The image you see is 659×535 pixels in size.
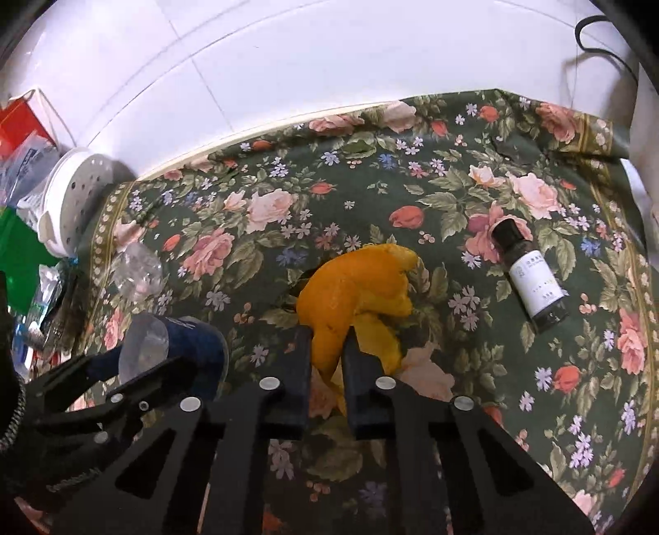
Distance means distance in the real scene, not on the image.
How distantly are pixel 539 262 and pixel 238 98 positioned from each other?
1.068ft

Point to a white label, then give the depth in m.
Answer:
[531, 276], 0.112 m

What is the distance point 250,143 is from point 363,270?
23.3 cm

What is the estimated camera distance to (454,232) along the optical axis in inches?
6.59

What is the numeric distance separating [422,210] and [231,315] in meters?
0.171

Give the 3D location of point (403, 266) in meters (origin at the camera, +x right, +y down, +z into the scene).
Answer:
(0.044, -0.002, 0.133)

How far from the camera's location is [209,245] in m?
0.237

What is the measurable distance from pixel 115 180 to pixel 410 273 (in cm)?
49.5

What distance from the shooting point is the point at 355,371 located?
8.6cm

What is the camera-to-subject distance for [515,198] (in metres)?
0.166

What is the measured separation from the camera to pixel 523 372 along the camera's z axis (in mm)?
106

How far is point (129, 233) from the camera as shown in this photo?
0.301 metres

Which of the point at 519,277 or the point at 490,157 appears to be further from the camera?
the point at 490,157

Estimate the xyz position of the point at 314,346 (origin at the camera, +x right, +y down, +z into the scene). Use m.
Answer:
(-0.004, 0.033, 0.106)

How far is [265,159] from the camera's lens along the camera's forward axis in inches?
11.34

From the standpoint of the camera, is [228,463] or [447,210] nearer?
[228,463]

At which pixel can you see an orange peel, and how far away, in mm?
(358,280), 123 mm

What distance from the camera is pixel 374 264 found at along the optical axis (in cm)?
12.6

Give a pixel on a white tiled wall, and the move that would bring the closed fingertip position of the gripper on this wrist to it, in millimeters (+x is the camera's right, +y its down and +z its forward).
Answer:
(288,62), offset (-36, -251, 63)

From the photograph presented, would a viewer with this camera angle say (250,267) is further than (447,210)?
Yes

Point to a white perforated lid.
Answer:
(78, 198)
